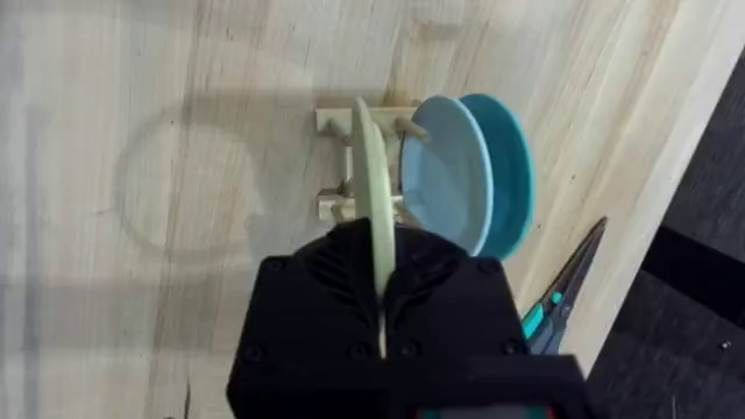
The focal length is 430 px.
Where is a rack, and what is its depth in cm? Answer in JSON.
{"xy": [333, 121], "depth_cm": 30.3}
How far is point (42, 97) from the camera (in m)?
0.271
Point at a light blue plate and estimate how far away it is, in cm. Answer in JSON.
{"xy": [448, 175], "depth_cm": 27.3}
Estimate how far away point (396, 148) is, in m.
0.337
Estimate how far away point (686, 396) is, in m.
2.104
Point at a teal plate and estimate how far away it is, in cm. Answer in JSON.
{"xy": [511, 175], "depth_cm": 24.5}
